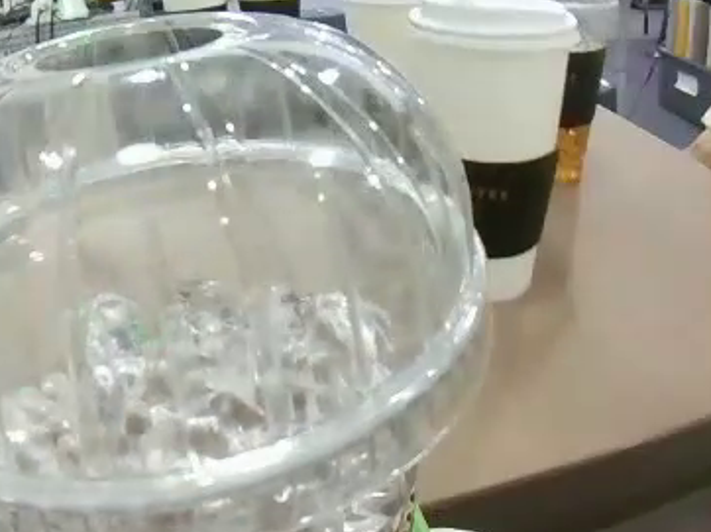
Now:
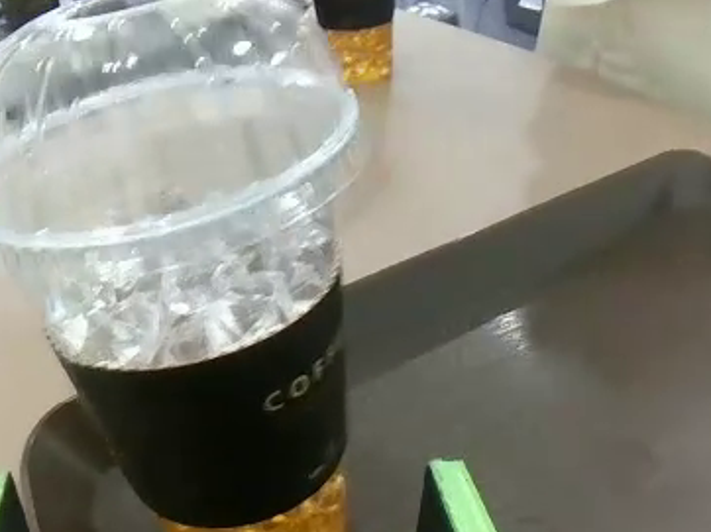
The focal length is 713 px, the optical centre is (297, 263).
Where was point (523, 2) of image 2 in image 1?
[679, 85]
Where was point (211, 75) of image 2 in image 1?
moved
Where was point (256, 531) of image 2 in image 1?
out of view
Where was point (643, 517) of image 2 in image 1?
out of view
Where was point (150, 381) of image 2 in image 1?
moved
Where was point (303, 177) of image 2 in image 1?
moved
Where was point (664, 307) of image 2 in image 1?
out of view
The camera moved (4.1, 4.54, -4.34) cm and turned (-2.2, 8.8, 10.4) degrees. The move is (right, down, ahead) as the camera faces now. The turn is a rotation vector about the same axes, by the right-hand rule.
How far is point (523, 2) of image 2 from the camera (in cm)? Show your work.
Same point in image 1: (679, 85)
Lens distortion: too large to triangulate
Depth by eye ≈ 332.6 cm
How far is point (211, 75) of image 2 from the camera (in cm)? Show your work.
Same point in image 1: it moved, so can't triangulate
Depth by eye ≈ 12.4 cm
